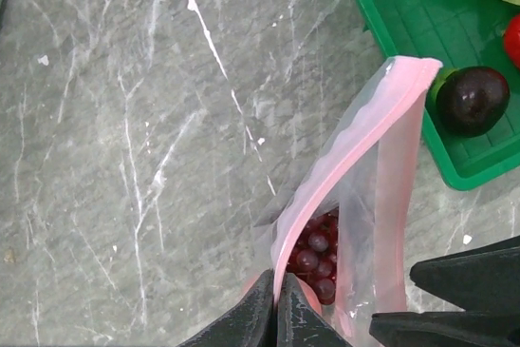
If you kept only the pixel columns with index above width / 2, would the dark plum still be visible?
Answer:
yes
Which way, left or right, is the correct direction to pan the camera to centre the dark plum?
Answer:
right
